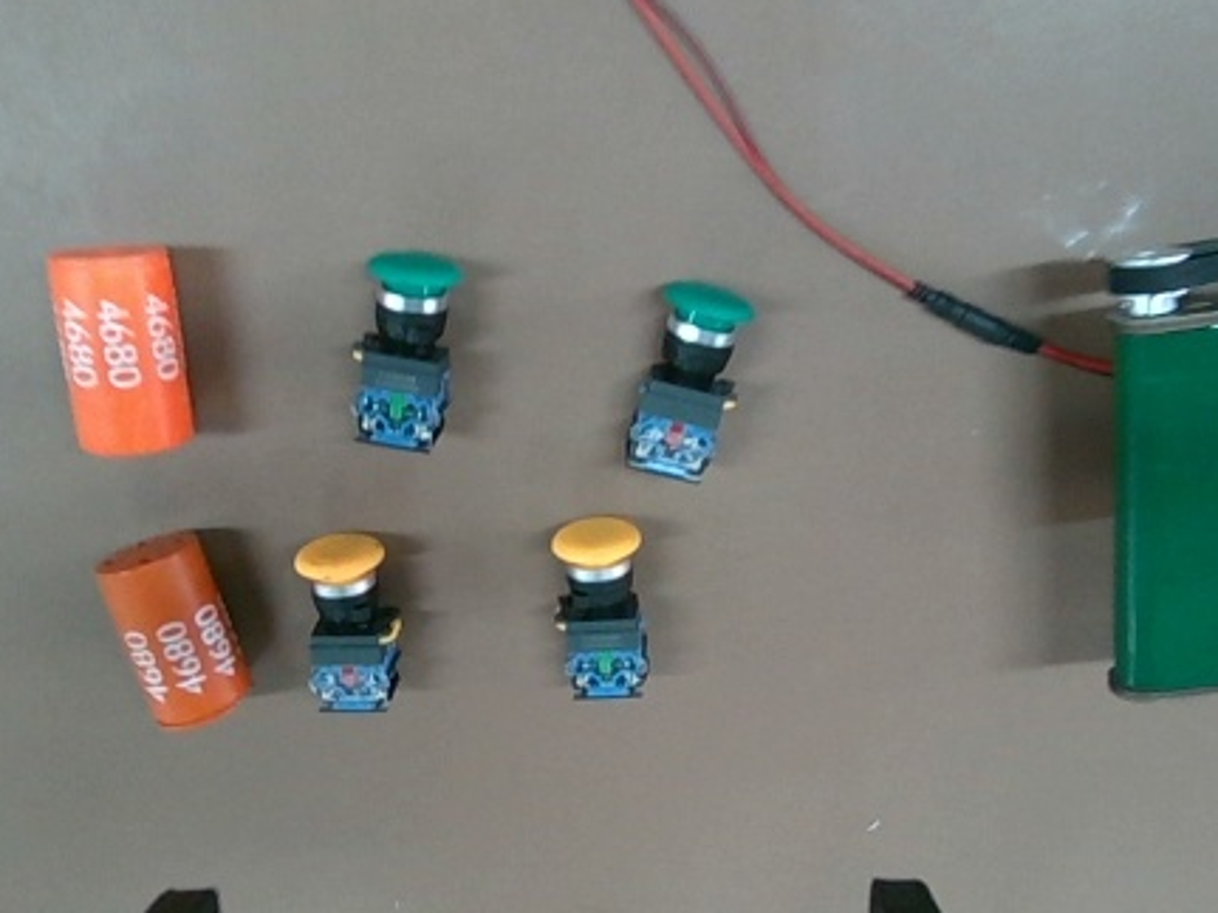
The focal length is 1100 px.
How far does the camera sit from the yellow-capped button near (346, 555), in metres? Roughly 0.484 m from the viewpoint.
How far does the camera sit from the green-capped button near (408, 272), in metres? Roughly 0.437 m from the viewpoint.
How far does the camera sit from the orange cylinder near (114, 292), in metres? Roughly 0.430 m from the viewpoint.
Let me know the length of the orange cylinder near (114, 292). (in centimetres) I'd say 8.2 cm.
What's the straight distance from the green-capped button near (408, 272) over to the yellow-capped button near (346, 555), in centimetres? Just about 13.0 cm.
